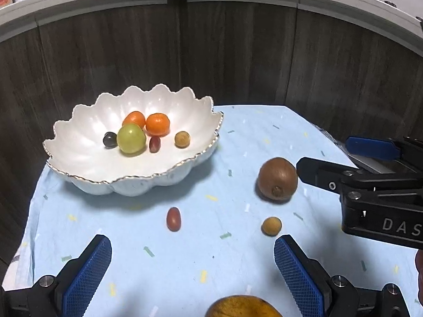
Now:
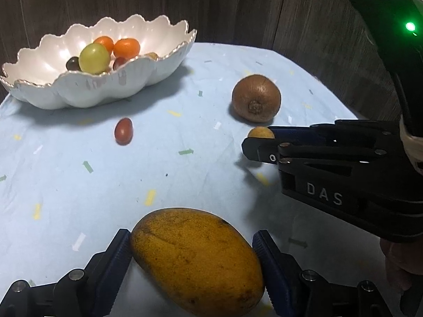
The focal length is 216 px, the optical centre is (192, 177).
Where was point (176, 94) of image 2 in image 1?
[210, 176]
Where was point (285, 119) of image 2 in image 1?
[301, 192]
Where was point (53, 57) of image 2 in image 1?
[88, 131]
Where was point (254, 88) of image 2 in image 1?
[277, 175]
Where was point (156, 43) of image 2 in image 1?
[184, 118]
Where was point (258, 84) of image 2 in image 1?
[280, 170]
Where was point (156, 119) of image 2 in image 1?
[198, 205]
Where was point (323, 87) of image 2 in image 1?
[333, 146]
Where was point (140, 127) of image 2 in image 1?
[186, 214]
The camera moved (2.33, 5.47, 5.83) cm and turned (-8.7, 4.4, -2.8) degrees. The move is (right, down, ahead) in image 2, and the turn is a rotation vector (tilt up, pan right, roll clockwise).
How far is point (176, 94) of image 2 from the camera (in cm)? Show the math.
In image 1: (210, 176)
Lens distortion: too large to triangulate
Estimated depth ≈ 25.4 cm
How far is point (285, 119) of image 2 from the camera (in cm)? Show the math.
In image 1: (301, 192)
Lens distortion: too large to triangulate
Estimated depth ≈ 23.9 cm
